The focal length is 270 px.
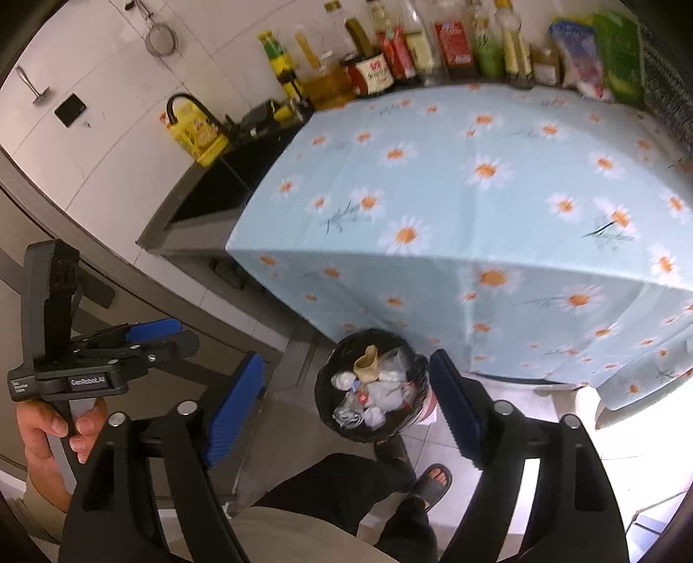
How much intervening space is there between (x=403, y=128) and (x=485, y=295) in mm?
289

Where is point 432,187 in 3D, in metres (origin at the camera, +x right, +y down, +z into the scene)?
(0.102, -0.114, 0.279)

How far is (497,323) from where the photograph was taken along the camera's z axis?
30.8cm

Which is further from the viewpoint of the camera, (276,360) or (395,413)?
(276,360)

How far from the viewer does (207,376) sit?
3.041ft

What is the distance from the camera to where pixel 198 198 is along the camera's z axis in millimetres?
716

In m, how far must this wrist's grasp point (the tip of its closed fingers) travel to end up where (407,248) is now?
0.157

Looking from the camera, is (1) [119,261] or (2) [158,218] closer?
(1) [119,261]

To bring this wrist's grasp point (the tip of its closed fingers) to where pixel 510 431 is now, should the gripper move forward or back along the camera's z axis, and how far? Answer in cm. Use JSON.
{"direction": "back", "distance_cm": 6.9}

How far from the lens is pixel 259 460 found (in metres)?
1.066

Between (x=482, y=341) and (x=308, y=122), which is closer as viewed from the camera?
(x=482, y=341)

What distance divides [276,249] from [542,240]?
1.029ft

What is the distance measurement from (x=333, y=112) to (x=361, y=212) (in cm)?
37.8

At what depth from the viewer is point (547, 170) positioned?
8.64 inches

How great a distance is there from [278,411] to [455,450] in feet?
2.666

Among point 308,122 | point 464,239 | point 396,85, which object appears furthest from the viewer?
point 308,122

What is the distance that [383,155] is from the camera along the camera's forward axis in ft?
1.138

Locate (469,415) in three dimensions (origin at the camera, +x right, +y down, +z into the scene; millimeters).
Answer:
(42, 42, 74)

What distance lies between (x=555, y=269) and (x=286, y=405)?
1.216 metres

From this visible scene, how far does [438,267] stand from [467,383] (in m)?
0.180

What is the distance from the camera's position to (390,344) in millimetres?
590

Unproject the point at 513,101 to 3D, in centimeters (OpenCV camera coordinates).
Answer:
(29.0, -31.6, 30.0)

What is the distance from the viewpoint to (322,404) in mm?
559

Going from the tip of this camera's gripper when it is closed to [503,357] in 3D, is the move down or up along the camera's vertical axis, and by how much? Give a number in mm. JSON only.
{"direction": "down", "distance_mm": 93}

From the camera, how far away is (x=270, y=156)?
70.1 centimetres

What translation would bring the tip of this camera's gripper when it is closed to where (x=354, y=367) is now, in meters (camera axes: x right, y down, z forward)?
(0.026, 0.153, 0.478)

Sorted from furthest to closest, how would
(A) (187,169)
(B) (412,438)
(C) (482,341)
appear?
(B) (412,438)
(A) (187,169)
(C) (482,341)
